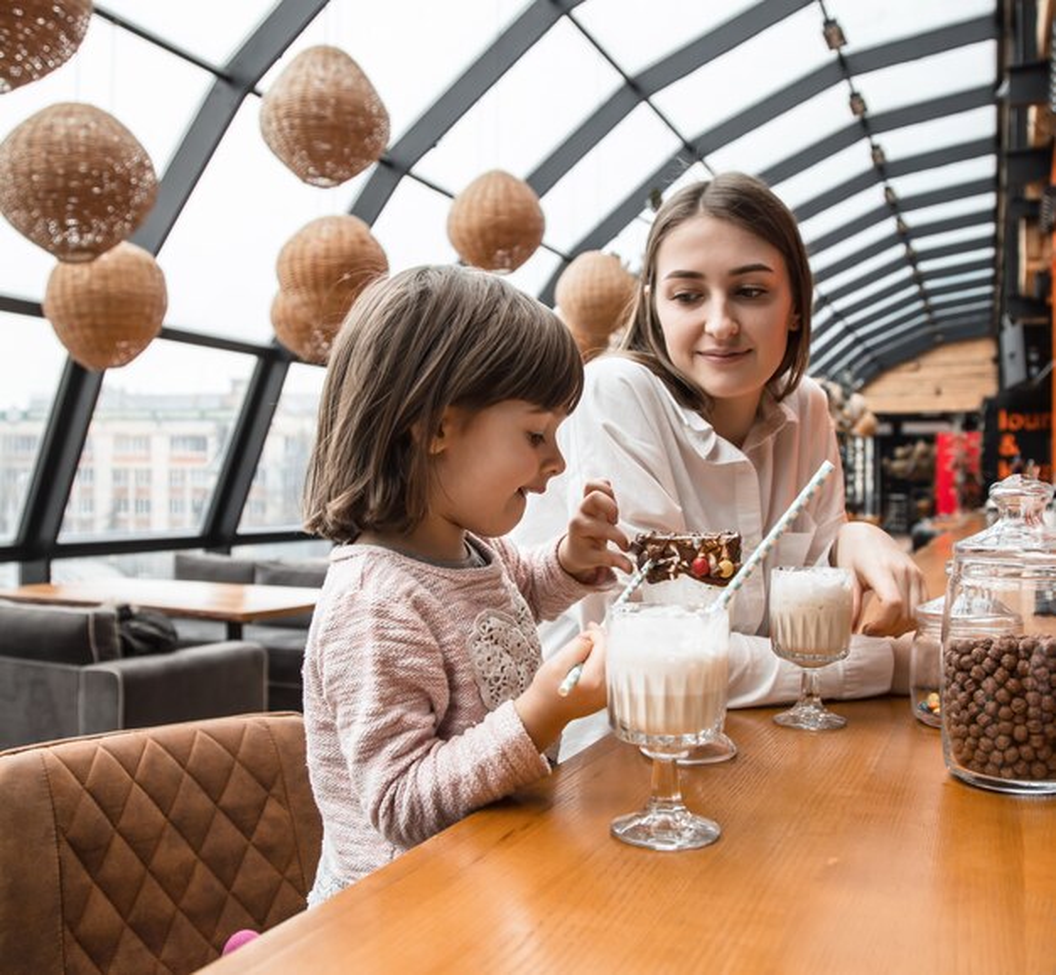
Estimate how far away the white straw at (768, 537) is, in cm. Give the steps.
Opposite edges: (831, 463), (715, 609)
Actual span ≈ 18.0 cm
Apparent span = √((831 - 715)² + (609 - 463)²) = 186 px
Focal length ≈ 1080 px
Depth = focal length · actual span / apparent span = 1080 · 18.0 / 186 = 104.5 cm
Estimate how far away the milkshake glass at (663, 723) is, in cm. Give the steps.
Opposite edges: (668, 606), (668, 851)
Actual span ≈ 20.9 cm
Apparent span = 851 - 606 = 245 px
Depth = focal length · actual span / apparent span = 1080 · 20.9 / 245 = 92.1 cm
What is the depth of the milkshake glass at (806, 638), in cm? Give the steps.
Opposite edges: (812, 566), (812, 731)
Actual span ≈ 20.3 cm
Apparent span = 731 - 566 = 165 px
Depth = focal length · actual span / apparent span = 1080 · 20.3 / 165 = 132.9 cm
